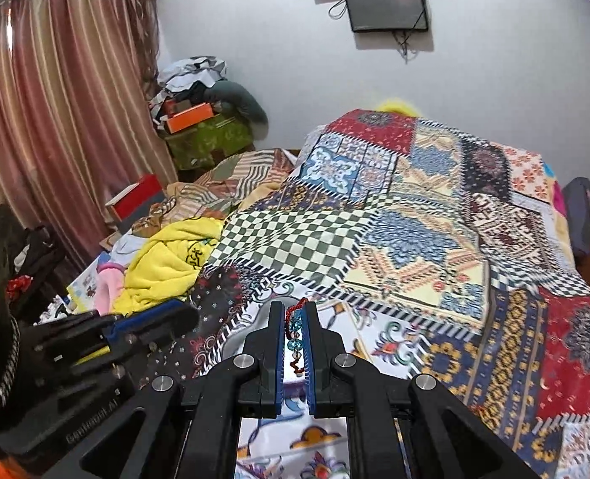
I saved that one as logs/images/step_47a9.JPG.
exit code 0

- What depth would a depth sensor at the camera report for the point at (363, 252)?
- 31.1 cm
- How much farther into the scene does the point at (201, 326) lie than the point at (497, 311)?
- 9.8 cm
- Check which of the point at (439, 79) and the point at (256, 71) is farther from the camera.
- the point at (256, 71)
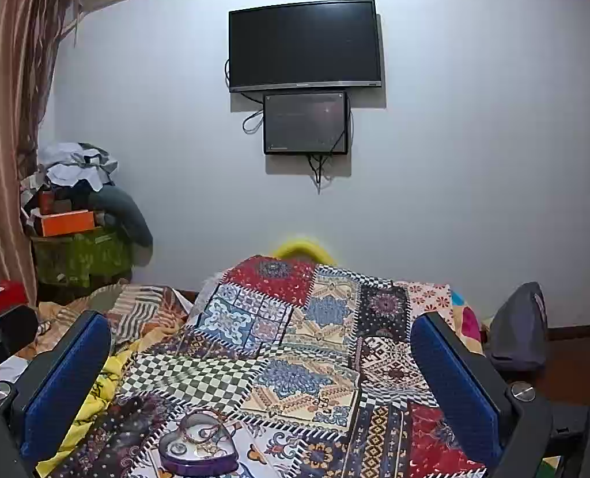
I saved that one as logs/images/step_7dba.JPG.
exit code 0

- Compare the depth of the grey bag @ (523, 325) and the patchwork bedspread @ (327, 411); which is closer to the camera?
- the patchwork bedspread
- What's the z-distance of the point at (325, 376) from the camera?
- 60.1 cm
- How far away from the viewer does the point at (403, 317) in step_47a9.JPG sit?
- 24.2 cm
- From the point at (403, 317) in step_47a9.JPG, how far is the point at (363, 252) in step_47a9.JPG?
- 9.8 cm
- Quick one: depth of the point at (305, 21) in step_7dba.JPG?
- 145.3 cm
